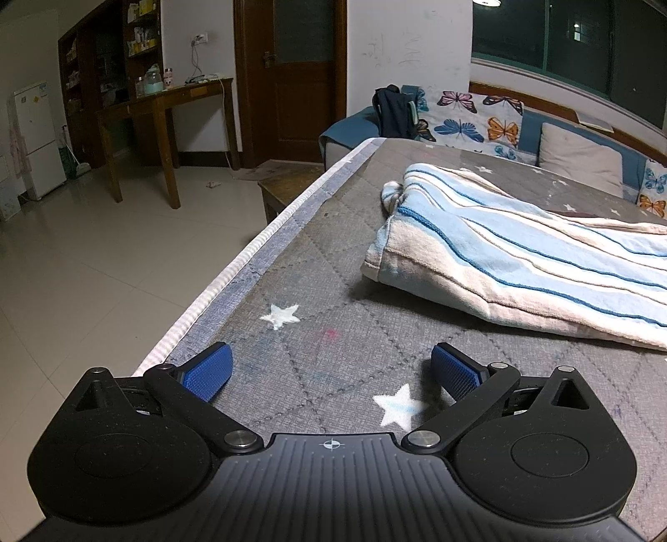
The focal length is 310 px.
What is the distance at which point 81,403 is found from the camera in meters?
0.065

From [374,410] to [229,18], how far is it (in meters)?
3.155

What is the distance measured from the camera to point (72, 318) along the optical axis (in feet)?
3.856

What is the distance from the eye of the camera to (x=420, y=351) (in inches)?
6.97

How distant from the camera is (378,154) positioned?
48.8cm

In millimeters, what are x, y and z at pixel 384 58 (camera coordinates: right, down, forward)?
(372, -1514, 1803)

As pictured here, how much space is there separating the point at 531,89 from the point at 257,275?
281.6cm

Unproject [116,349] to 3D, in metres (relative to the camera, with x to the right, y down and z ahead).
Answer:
(-0.899, 0.319, 1.051)

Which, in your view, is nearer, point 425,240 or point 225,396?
point 225,396

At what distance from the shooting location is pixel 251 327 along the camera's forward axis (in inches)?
7.62

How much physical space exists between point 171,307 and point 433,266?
133.7 cm

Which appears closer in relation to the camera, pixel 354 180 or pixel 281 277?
pixel 281 277

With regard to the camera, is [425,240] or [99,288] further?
[99,288]

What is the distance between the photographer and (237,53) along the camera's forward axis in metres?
2.185

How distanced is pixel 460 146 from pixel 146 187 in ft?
8.625

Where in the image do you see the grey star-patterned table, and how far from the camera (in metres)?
(334,325), 0.195 metres

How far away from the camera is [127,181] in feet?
8.842

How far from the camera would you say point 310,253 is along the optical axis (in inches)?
10.21

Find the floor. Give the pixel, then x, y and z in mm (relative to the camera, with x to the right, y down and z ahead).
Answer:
[104, 259], at (-1419, -90, 1577)
